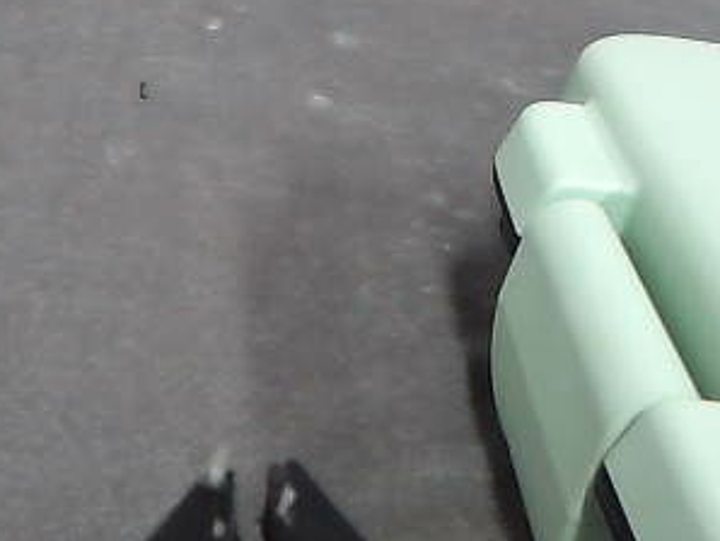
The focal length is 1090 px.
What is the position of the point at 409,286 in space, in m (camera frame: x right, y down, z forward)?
(0.016, 0.005, 0.368)

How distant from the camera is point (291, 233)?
38.1cm

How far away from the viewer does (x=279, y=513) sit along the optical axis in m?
0.109

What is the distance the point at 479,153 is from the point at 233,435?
0.203 meters

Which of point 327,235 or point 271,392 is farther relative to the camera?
point 327,235

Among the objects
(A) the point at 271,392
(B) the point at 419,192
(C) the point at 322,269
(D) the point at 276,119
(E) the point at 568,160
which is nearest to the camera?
(E) the point at 568,160

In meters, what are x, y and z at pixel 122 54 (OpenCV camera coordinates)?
(-0.105, -0.096, 0.474)

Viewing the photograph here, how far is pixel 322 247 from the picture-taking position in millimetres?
378

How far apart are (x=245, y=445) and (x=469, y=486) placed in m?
0.061

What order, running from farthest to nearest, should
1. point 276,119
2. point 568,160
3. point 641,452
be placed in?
point 276,119 > point 568,160 > point 641,452

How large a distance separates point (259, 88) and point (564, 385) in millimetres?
259

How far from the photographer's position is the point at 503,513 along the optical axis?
0.956ft

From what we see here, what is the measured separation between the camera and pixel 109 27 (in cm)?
49.3

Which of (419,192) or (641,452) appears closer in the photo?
(641,452)

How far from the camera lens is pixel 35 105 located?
16.63 inches

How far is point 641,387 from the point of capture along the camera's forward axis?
22.6cm

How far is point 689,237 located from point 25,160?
0.776ft

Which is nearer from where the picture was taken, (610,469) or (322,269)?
(610,469)

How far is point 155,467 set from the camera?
0.921 feet

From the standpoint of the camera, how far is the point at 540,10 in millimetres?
609

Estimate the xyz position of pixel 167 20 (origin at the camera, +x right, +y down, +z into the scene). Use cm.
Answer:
(-9.1, -11.9, 51.3)

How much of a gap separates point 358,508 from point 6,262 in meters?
0.139

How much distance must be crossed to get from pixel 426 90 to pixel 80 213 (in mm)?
192
